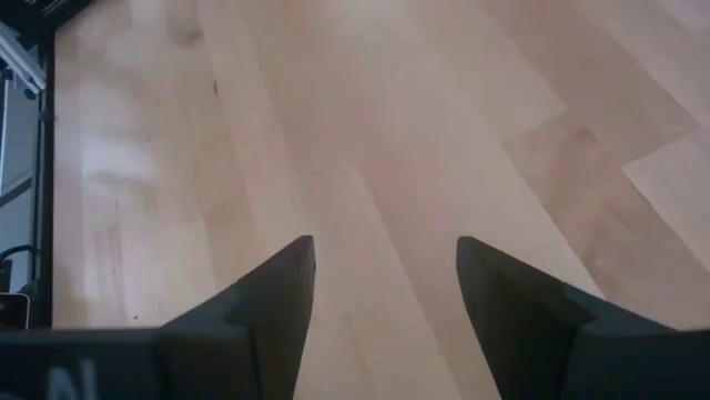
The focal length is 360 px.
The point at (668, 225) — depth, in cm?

18.6 cm or so.

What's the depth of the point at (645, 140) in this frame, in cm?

Close to 20.2 cm.

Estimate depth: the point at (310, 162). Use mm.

Depth: 280 mm.

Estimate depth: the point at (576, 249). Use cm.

About 19.8 cm.

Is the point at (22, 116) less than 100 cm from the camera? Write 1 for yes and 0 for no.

1

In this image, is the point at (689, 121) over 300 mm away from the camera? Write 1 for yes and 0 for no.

0

